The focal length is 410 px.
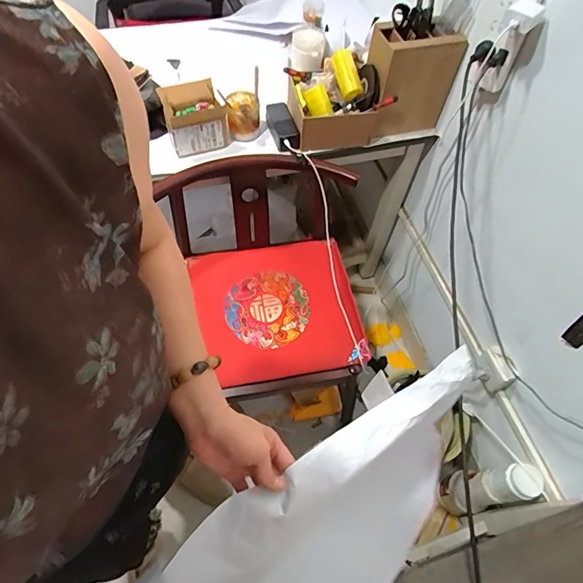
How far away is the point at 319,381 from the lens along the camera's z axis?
106.4 centimetres

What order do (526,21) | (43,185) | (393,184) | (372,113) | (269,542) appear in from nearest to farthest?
(43,185) → (269,542) → (526,21) → (372,113) → (393,184)

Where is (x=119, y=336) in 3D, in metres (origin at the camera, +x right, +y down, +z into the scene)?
(-0.110, 0.029, 0.266)

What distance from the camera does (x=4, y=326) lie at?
0.20 metres

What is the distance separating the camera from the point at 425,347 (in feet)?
4.64

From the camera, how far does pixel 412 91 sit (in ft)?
3.37

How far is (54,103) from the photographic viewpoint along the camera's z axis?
0.19m

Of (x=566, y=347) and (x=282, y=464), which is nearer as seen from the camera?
(x=282, y=464)

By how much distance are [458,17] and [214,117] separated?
0.65 m

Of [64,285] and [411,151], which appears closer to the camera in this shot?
[64,285]

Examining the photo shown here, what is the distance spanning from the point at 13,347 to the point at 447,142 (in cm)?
106.0

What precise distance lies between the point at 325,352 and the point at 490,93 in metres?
0.69

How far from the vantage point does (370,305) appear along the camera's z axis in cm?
161.9

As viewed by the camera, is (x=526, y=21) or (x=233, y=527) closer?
(x=233, y=527)

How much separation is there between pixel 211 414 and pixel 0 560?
226mm

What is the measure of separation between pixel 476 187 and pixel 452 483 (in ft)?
2.85

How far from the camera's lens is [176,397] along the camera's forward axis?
1.468 ft

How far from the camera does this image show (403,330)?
5.154ft

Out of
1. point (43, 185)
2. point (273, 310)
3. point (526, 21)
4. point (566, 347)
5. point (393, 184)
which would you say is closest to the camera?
point (43, 185)

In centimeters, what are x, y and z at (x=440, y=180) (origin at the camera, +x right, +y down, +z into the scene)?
(39.4, -29.3, 109.0)

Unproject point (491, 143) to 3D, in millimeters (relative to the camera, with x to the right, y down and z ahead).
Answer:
(481, -356, 990)

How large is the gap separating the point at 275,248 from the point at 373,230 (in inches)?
23.12

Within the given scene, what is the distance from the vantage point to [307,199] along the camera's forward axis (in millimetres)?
1742
